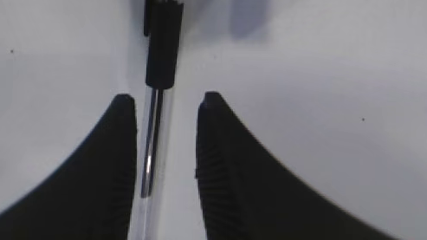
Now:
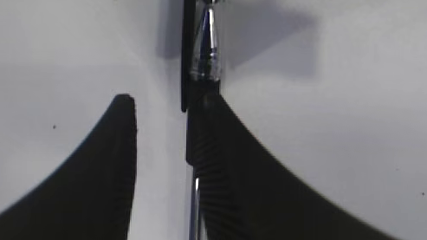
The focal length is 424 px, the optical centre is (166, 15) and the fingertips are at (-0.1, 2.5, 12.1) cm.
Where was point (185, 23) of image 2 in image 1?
out of view
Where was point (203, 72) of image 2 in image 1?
out of view
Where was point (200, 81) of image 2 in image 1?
[164, 3]
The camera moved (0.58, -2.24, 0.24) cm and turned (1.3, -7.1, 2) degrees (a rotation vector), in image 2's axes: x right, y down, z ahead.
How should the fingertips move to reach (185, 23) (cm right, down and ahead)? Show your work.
Match in image 1: out of view, so can't triangulate
Estimated depth ≈ 13.5 cm
Right of the camera = (x − centre x) × depth / focal length = (185 − 166) × 13.5 / 424 = 0.6 cm
Down from the camera = (y − centre y) × depth / focal length = (23 − 15) × 13.5 / 424 = 0.3 cm
From the fingertips = (right, down, depth) − fingertips = (0.6, 0.3, 13.5) − (-0.1, 2.5, 12.1) = (0.7, -2.2, 1.4) cm
If I closed now, would that point be between the fingertips? no
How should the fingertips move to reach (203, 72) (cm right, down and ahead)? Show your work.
Match in image 1: out of view, so can't triangulate
Estimated depth ≈ 13.6 cm
Right of the camera = (x − centre x) × depth / focal length = (203 − 166) × 13.6 / 424 = 1.2 cm
Down from the camera = (y − centre y) × depth / focal length = (72 − 15) × 13.6 / 424 = 1.8 cm
From the fingertips = (right, down, depth) − fingertips = (1.2, 1.8, 13.6) − (-0.1, 2.5, 12.1) = (1.3, -0.7, 1.5) cm
If I closed now, would that point be between the fingertips? no
